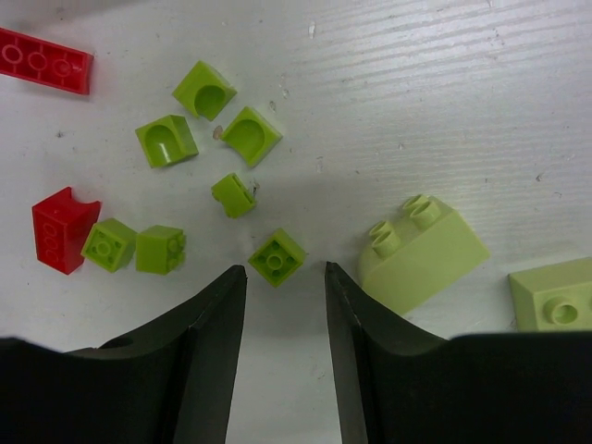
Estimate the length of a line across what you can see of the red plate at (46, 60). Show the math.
Physical size ≈ 1.6 cm
Edges: (38, 83), (50, 41)
Apparent size = √((50 - 38)² + (83 - 41)²) = 44 px
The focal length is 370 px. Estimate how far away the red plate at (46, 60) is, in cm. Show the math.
Distance from the camera = focal length · physical size / apparent size = 370 · 1.6 / 44 = 13.5 cm
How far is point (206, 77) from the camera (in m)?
0.13
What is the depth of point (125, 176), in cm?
15.5
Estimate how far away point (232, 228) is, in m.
0.15
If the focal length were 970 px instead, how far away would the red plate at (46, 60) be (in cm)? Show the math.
Distance from the camera = focal length · physical size / apparent size = 970 · 1.6 / 44 = 35.3 cm
